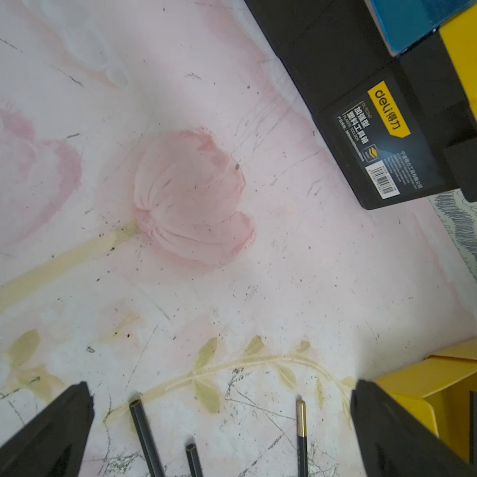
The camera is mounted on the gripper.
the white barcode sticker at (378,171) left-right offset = Right: 0.172 meters.
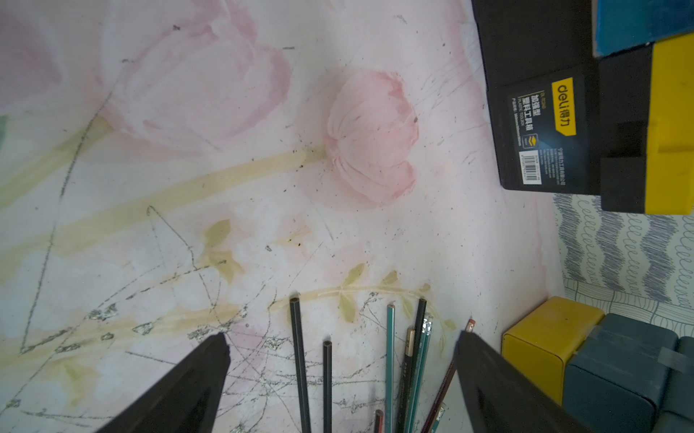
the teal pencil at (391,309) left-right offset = Right: 0.048 meters.
